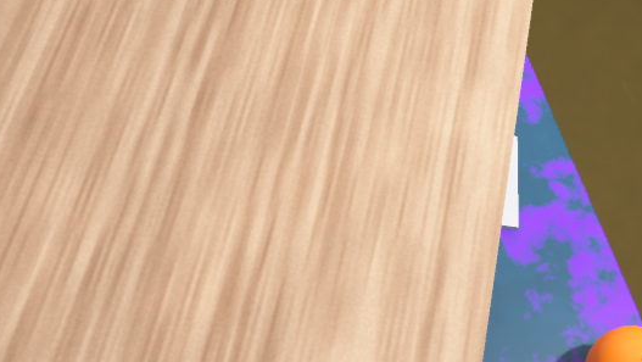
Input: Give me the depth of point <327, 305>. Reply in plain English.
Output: In this image, the depth of point <327, 305> is roughly 8.5 inches.
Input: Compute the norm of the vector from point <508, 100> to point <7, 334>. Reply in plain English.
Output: The real-world distance between point <508, 100> and point <7, 334> is approximately 4.6 inches.
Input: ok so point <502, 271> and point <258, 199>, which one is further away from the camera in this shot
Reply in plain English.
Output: Comparing point <502, 271> with point <258, 199>, the object at greater depth is point <502, 271>.
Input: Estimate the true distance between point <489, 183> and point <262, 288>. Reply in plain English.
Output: The estimated distance from point <262, 288> to point <489, 183> is 2.2 inches.
